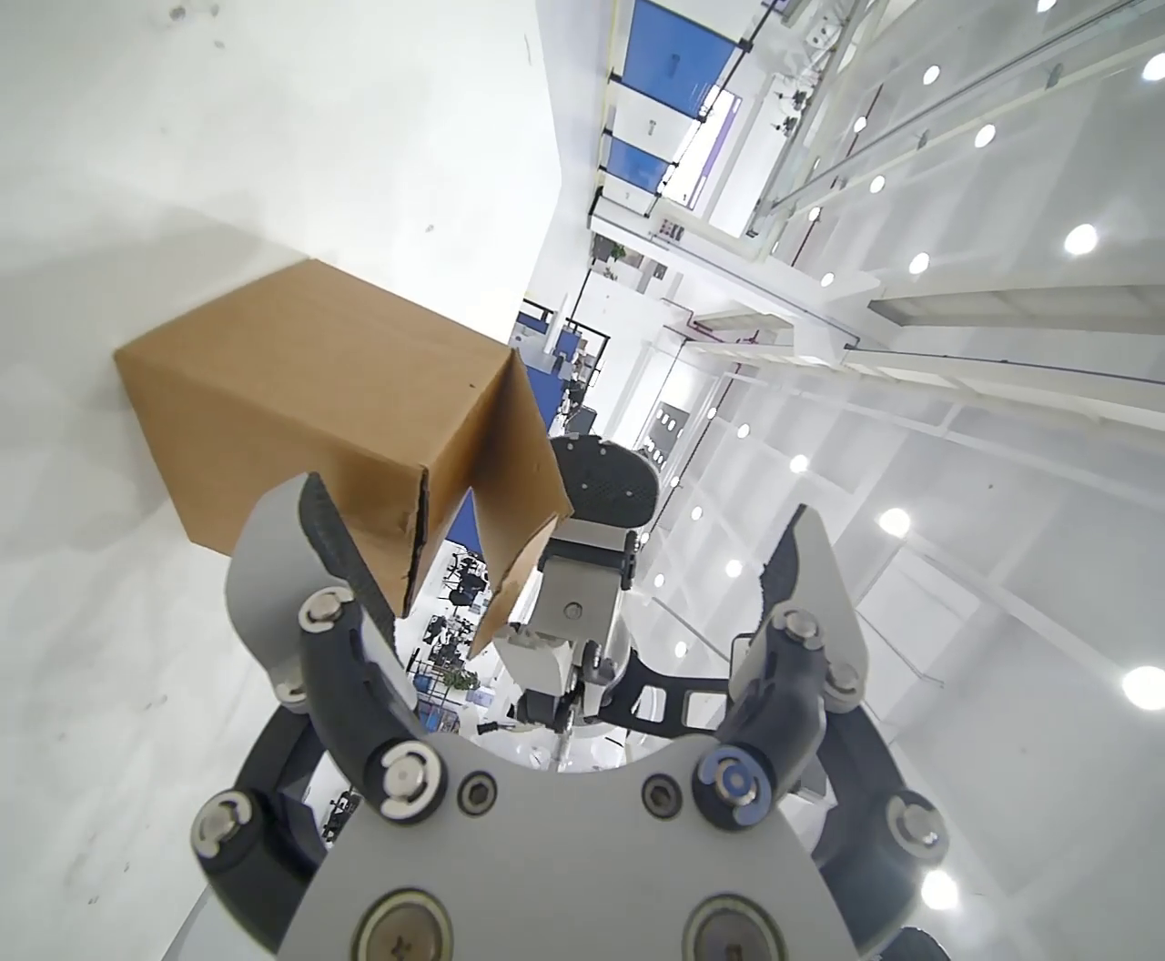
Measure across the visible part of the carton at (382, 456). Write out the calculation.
Actual size ≈ 11.5 cm
Opposite edges: (126, 344), (546, 529)
Size in pixels = sqrt((546 - 126)^2 + (529 - 344)^2) = 459 px
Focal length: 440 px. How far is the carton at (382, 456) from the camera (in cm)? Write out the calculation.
Distance = focal length * actual size / size in pixels = 440 * 11.5 / 459 = 11.0 cm
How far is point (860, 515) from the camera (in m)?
8.125
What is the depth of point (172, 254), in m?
0.101
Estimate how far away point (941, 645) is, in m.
6.652
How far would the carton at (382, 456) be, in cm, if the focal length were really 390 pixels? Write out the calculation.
Distance = focal length * actual size / size in pixels = 390 * 11.5 / 459 = 9.8 cm
